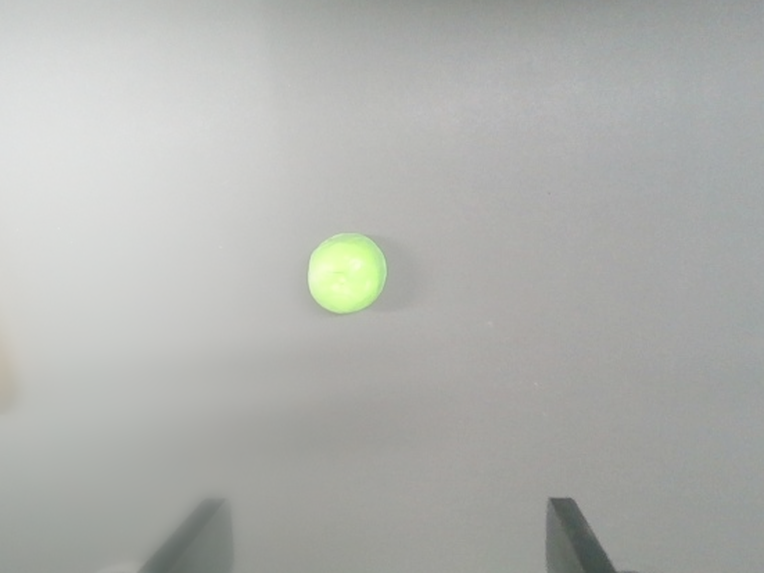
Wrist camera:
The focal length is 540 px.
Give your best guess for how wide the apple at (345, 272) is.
7.6 cm

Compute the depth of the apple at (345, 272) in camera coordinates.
48.9 cm

